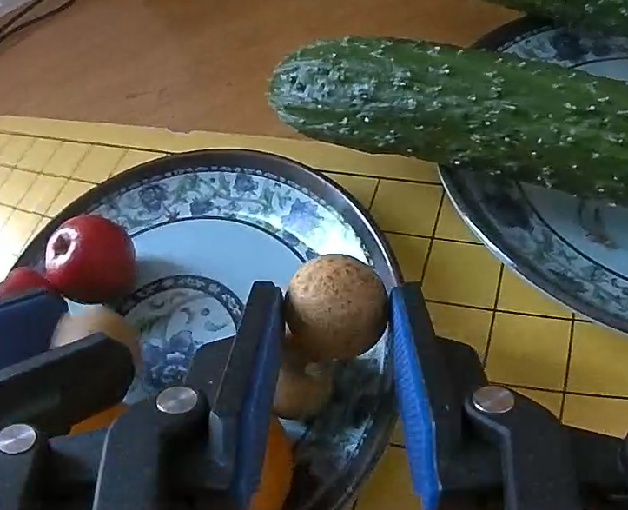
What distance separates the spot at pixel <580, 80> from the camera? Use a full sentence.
Looking through the camera, the spot at pixel <580, 80> is about 4.5 in away.
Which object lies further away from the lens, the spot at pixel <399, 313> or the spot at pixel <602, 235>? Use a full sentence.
Comparing how far the spot at pixel <399, 313> and the spot at pixel <602, 235> are from the camera, the farther is the spot at pixel <602, 235>.
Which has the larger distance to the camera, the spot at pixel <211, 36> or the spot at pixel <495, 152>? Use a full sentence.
Comparing how far the spot at pixel <211, 36> and the spot at pixel <495, 152> are from the camera, the farther is the spot at pixel <211, 36>.
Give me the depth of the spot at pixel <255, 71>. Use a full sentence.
The distance from the camera to the spot at pixel <255, 71> is 9.8 in.
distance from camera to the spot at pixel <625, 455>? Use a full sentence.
Relative to the camera, the spot at pixel <625, 455> sits at a depth of 2.7 in.
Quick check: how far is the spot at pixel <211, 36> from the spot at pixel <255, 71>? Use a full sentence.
The actual distance between the spot at pixel <211, 36> and the spot at pixel <255, 71> is close to 2.1 in.
